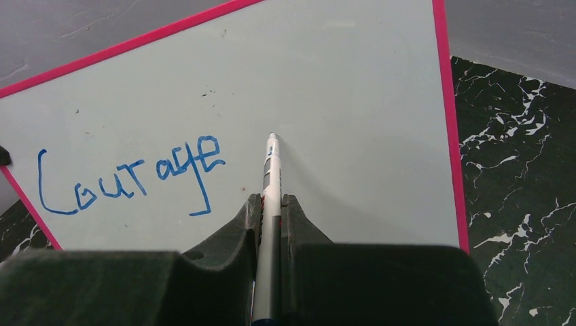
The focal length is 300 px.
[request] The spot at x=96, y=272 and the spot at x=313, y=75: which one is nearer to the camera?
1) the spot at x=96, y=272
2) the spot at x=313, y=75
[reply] 1) the spot at x=96, y=272
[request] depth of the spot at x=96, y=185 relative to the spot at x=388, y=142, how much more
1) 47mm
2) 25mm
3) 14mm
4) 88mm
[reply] 1) 47mm
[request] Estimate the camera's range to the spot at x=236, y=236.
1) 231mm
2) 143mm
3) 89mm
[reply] 3) 89mm
